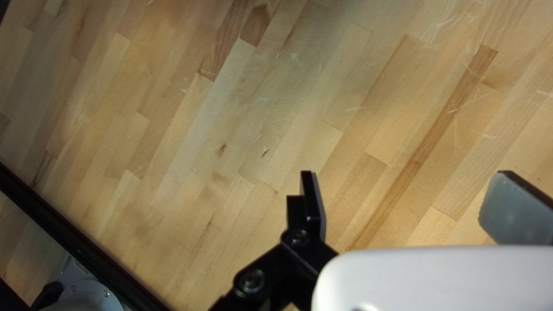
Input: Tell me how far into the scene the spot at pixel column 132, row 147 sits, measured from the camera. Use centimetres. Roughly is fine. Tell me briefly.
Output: The camera sees the spot at pixel column 132, row 147 at a depth of 41 cm.
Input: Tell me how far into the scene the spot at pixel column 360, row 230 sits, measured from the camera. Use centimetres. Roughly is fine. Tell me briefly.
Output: The camera sees the spot at pixel column 360, row 230 at a depth of 32 cm.
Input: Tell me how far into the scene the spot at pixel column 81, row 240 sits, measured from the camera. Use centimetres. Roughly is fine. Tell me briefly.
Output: The camera sees the spot at pixel column 81, row 240 at a depth of 42 cm.
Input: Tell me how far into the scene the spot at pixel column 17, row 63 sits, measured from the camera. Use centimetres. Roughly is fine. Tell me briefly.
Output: The camera sees the spot at pixel column 17, row 63 at a depth of 47 cm.
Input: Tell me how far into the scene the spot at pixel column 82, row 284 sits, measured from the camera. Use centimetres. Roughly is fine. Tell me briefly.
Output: The camera sees the spot at pixel column 82, row 284 at a depth of 41 cm.
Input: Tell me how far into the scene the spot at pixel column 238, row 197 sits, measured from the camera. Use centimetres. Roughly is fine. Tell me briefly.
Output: The camera sees the spot at pixel column 238, row 197 at a depth of 37 cm.
